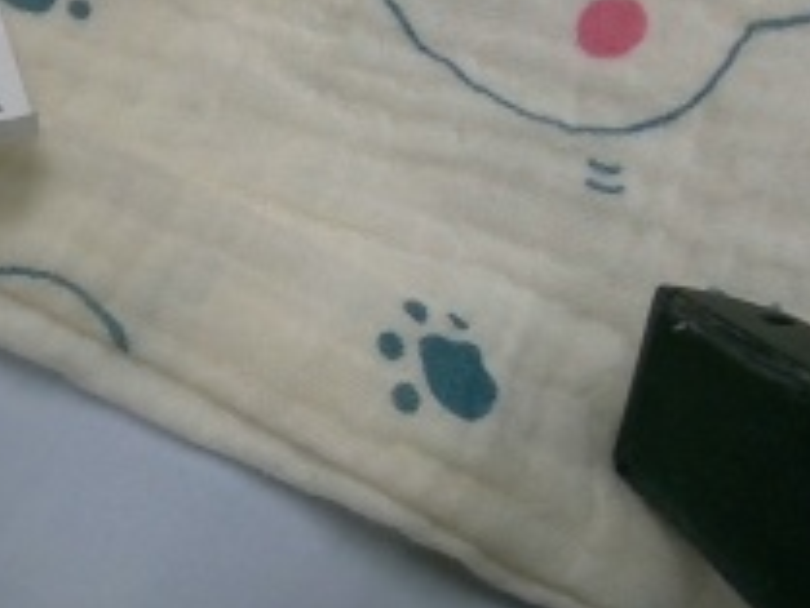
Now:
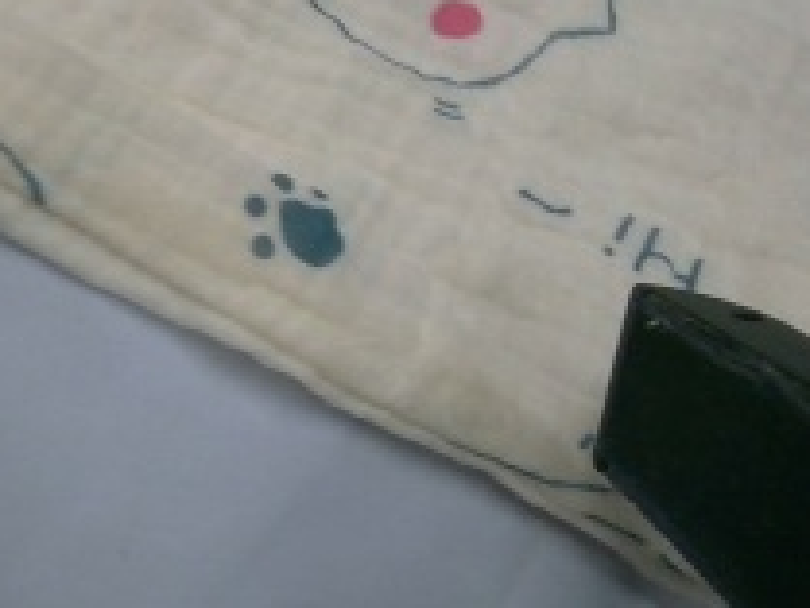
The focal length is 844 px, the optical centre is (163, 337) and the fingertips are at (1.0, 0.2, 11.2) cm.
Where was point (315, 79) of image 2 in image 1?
[431, 155]
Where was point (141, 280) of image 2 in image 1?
[256, 439]
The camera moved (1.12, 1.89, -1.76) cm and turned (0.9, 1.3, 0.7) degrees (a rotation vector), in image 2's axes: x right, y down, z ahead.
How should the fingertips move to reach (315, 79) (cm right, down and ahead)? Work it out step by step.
Match in image 1: (431, 155)
Lens distortion: small
Corrected for the turn = (431, 155) rotated by (-0.9, -1.3, -0.7) degrees = (407, 167)
Parallax in x = 407 - 315 = 92 px
Pixels from centre = 407 - 163 = 244 px
Depth = (focal length * move right - pixels from centre * move ahead) / parallax = (844 * 1.12 - 244 * (-1.76)) / 92 = (945.28 - (-429.44)) / 92 = 1374.72 / 92 = 14.9 cm
Right of the camera = (x - centre x) * depth / focal length = (315 - 163) * 14.9 / 844 = 2.7 cm
Down from the camera = (y - centre y) * depth / focal length = (79 - 337) * 14.9 / 844 = -4.6 cm
From the fingertips = (right, down, depth) - fingertips = (2.7, -4.6, 14.9) - (1.0, 0.2, 11.2) = (1.7, -4.8, 3.7) cm
Between the fingers? no
